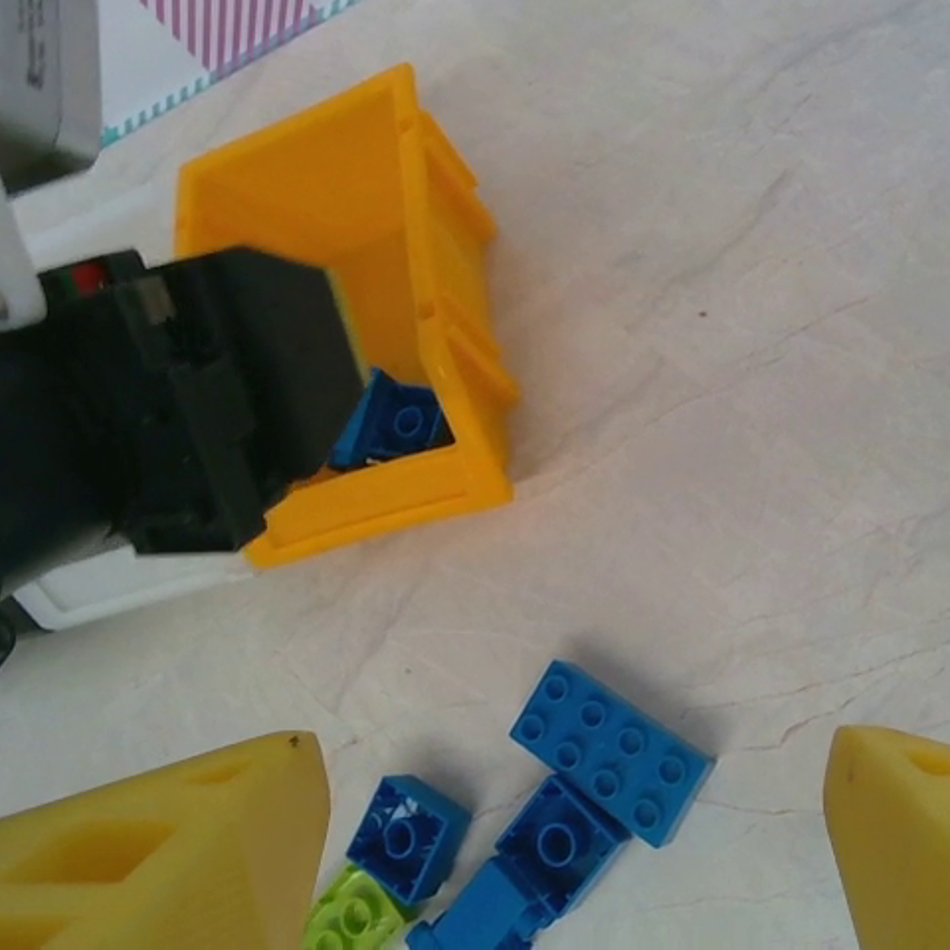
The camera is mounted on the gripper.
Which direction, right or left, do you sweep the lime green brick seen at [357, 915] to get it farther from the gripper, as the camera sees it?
Left.
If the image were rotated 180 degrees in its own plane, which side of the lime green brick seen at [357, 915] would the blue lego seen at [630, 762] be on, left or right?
Left.
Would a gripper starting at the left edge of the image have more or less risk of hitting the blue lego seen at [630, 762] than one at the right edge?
Less.
